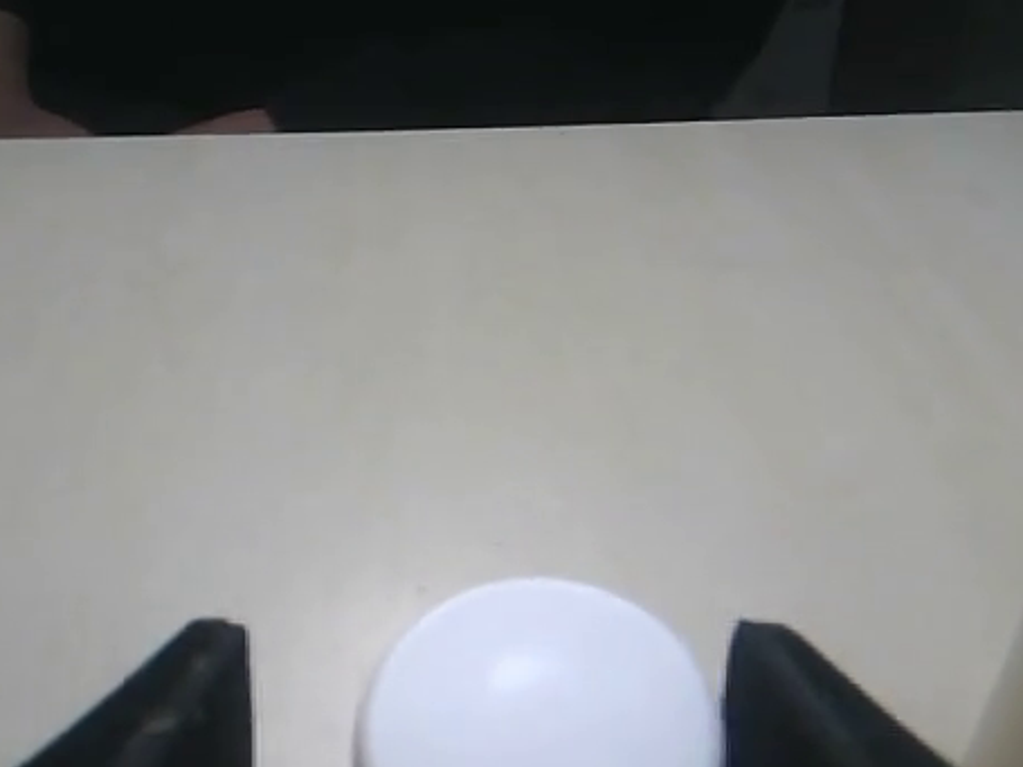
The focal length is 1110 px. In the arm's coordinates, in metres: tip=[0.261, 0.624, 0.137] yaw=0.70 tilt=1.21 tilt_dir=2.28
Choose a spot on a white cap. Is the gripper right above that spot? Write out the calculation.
White cap: pixel (536, 754)
Spot straight below the gripper: (492, 697)
Error right in the image ~ 0.004 m
Error up in the image ~ -0.007 m
Image right, in the arm's axes = (cos(yaw), sin(yaw)) = (cos(0.70), sin(0.70)) = (0.765, 0.644)
Image up, in the arm's axes = (-sin(yaw), cos(yaw)) = (-0.644, 0.765)
Move = error right * image right + error up * image up = 0.004 * (0.765, 0.644) + (-0.007) * (-0.644, 0.765) = (0.008, -0.003) m
Goal = tip + move = (0.261, 0.624) + (0.008, -0.003) = (0.269, 0.621) m
Distance to move = sqrt(0.008**2 + (-0.003)**2) = 0.009 m
Lined up (within 0.02 m)? 0.009 < 0.02, so yes
